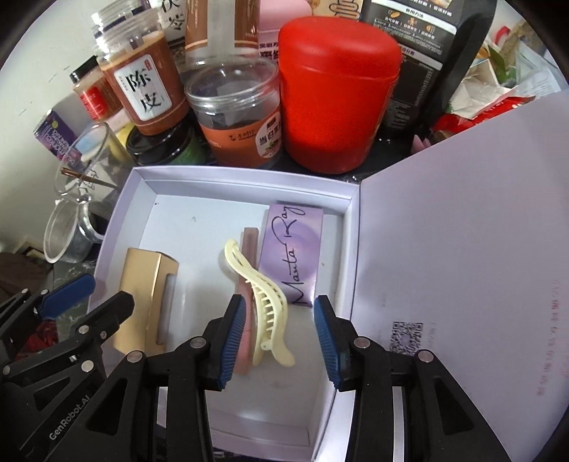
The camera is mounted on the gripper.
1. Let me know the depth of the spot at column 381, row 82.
0.11 m
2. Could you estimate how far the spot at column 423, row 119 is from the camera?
0.19 m
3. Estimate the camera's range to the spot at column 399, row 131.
0.22 m
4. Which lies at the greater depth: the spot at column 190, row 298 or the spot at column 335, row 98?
The spot at column 190, row 298
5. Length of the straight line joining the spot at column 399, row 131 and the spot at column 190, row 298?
0.31 m
